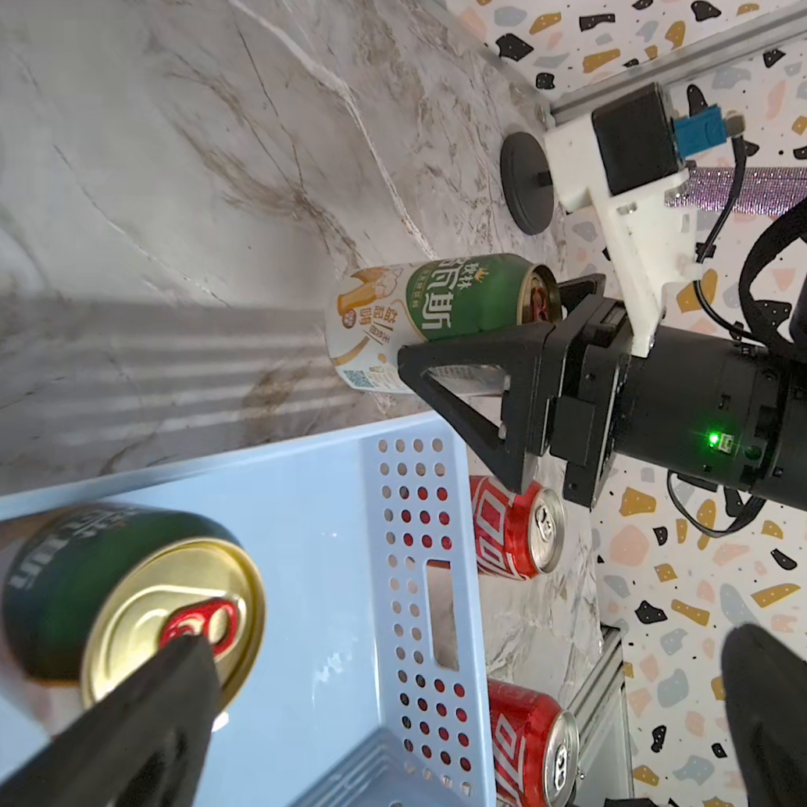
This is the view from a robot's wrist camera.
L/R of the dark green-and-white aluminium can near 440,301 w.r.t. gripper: Left
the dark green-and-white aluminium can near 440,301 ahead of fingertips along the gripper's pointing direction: 16 centimetres
